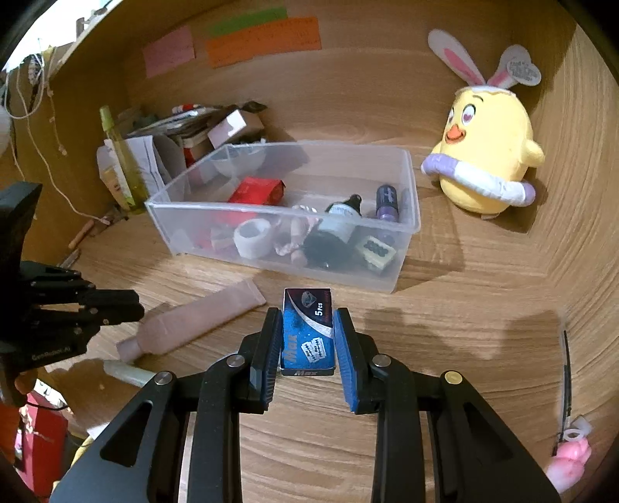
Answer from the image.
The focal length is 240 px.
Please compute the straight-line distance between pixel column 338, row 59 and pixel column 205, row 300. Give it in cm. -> 38.5
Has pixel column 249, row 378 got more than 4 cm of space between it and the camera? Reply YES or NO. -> YES
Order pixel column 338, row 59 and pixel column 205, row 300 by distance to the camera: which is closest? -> pixel column 205, row 300
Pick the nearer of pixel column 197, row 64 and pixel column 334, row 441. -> pixel column 334, row 441
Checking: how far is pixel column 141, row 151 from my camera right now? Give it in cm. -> 29.5
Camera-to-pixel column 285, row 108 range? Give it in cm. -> 35.8
